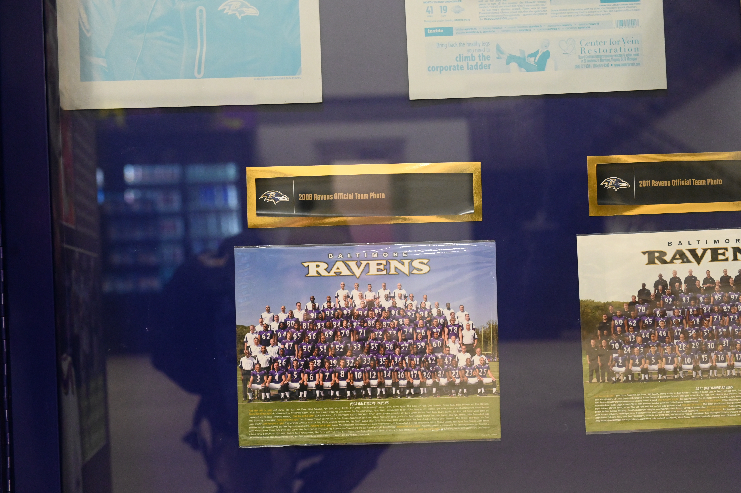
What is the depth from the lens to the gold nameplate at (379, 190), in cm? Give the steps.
Opposite edges: (247, 197), (480, 191)
Actual span parallel to the image plane ≈ 25.7 cm
Span in the image = sqrt((480 - 247)^2 + (197 - 191)^2) = 233 px
Focal length ≈ 1440 px
Depth = focal length * actual span / span in the image = 1440 * 25.7 / 233 = 158.8 cm
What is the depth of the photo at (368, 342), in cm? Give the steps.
Opposite edges: (237, 342), (496, 342)
Actual span parallel to the image plane ≈ 28.5 cm
Span in the image = 496 - 237 = 259 px
Depth = focal length * actual span / span in the image = 1440 * 28.5 / 259 = 158.5 cm
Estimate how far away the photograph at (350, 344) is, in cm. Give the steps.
Opposite edges: (237, 344), (497, 344)
Actual span parallel to the image plane ≈ 28.6 cm
Span in the image = 497 - 237 = 260 px
Depth = focal length * actual span / span in the image = 1440 * 28.6 / 260 = 158.4 cm
